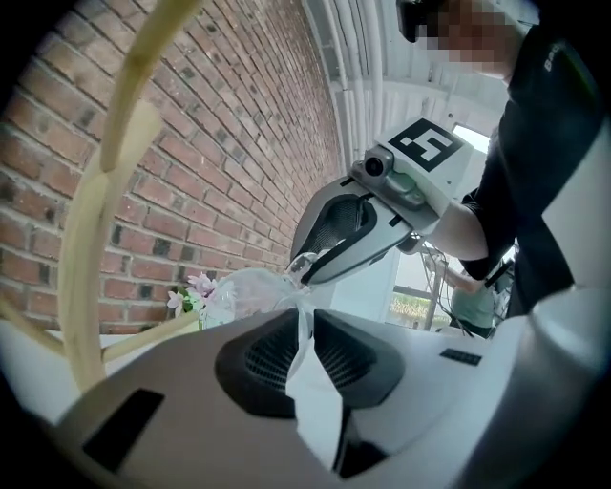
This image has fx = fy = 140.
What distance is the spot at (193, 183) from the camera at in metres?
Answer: about 0.311 m
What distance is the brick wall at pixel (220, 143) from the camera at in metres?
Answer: about 0.345 m
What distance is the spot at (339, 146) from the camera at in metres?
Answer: about 1.580 m
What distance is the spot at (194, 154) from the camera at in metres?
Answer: about 0.287 m
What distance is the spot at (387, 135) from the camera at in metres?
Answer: about 0.109 m
